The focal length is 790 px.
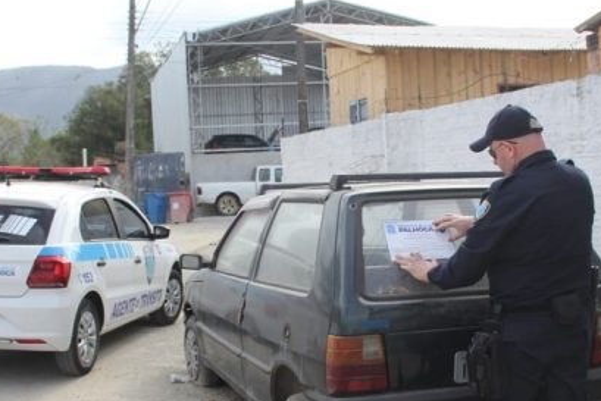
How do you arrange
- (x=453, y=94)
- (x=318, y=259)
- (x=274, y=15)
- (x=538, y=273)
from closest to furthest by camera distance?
(x=538, y=273)
(x=318, y=259)
(x=453, y=94)
(x=274, y=15)

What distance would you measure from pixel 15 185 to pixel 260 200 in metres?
3.12

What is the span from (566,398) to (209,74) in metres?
42.8

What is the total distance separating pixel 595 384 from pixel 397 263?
1103mm

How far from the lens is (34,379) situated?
640 centimetres

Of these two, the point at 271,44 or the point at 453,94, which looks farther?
the point at 271,44

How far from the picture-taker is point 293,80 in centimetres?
3663

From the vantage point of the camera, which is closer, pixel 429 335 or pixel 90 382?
pixel 429 335

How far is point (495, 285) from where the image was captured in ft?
10.9

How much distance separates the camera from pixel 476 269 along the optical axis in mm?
3286

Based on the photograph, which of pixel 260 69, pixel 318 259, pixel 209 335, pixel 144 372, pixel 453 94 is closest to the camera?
pixel 318 259

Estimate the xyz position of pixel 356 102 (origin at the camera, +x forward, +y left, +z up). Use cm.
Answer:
(1874, -130, 229)

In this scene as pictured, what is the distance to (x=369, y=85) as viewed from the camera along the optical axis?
18023 mm

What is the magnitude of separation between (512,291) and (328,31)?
16601 mm

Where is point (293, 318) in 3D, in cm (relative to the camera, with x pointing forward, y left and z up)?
(391, 4, -58)

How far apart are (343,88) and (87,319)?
13.7 m

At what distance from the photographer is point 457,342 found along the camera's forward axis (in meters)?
3.58

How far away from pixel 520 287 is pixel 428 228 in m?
0.72

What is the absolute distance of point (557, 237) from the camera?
3.21m

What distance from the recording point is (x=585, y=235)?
3281mm

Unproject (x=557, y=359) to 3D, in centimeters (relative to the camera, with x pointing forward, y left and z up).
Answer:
(319, -104, -64)

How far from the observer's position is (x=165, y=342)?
25.5ft

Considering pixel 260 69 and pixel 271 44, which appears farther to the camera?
pixel 260 69
